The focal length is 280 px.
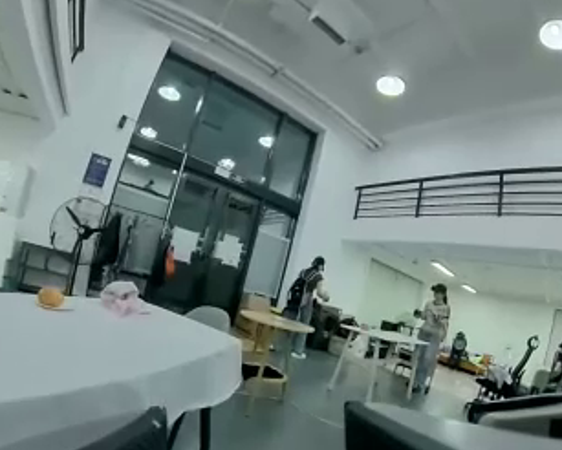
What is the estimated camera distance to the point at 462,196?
177.30 inches

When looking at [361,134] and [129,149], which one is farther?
[361,134]

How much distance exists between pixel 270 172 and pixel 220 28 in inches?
107.41

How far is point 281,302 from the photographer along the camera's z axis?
5261mm

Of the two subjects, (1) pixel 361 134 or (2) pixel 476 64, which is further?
(1) pixel 361 134

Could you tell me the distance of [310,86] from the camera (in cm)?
527.0

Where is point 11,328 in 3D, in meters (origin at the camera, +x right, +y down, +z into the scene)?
(-0.644, 0.221, 0.453)

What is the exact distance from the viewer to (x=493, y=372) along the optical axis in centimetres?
252.9

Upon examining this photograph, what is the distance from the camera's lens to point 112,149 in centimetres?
359.0

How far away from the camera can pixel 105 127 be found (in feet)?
11.62

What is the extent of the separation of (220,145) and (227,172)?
0.54 m

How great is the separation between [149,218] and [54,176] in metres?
1.52

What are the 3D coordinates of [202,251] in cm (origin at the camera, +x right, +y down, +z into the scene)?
(-133.8, 43.3, 456.1)

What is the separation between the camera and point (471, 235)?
4.14 m

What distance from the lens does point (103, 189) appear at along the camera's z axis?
11.366ft

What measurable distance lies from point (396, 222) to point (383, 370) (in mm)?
2807

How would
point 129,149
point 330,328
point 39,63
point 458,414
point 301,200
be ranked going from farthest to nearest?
point 301,200
point 330,328
point 129,149
point 458,414
point 39,63

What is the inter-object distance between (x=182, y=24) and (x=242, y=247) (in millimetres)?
3991

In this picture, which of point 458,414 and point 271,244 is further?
point 271,244

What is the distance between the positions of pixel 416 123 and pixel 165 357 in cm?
670.6

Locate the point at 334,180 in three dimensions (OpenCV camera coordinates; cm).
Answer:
(114.5, -98.1, 602.4)

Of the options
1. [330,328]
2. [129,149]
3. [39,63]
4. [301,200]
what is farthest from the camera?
[301,200]

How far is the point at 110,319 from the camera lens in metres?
0.80
